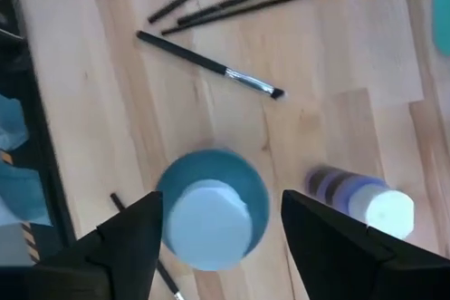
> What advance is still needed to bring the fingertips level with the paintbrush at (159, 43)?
The forward offset of the paintbrush at (159, 43) from the gripper's fingertips along the approach axis is 16.7 centimetres.
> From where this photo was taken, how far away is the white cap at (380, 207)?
Relative to the camera, the white cap at (380, 207) sits at a depth of 15.3 centimetres.
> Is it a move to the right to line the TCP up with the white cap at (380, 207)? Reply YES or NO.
YES
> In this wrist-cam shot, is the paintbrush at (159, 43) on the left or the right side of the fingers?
With respect to the fingers, the paintbrush at (159, 43) is located on the left.
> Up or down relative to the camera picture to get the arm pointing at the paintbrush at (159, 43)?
To be aimed dead at the paintbrush at (159, 43), I should move in my camera view up.
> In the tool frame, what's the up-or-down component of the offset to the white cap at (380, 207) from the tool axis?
In the gripper frame, the white cap at (380, 207)'s up/down displacement from the approach line is 2.4 centimetres down.
